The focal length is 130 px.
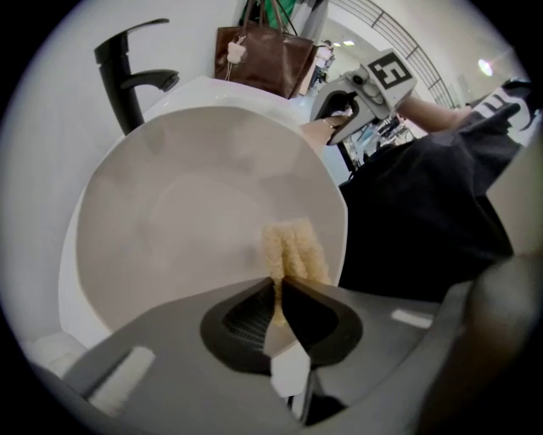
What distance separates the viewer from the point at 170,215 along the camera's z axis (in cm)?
16.6

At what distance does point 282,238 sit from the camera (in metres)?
0.111

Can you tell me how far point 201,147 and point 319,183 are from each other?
19.5 cm

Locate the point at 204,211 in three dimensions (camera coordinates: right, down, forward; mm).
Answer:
(-104, -9, 184)

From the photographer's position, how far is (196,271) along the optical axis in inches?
6.46

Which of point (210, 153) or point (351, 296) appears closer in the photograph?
point (351, 296)

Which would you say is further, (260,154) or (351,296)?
(260,154)

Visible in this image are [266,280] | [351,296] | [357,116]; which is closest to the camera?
[351,296]

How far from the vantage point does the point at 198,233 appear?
175mm

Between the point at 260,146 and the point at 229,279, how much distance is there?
8.40 inches

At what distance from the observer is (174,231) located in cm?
16.4

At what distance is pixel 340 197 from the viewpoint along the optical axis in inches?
5.88

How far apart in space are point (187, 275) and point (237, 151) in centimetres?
21.0

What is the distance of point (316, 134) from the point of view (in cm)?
18.6

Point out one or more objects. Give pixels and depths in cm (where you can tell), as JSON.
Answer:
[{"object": "yellow sponge", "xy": [293, 251], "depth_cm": 11.0}, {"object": "black faucet", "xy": [127, 73]}]

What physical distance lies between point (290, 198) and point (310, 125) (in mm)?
133

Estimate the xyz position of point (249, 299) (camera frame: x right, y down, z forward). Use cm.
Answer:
(-1.4, 5.0, 7.0)

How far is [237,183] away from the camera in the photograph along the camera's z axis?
0.206 meters
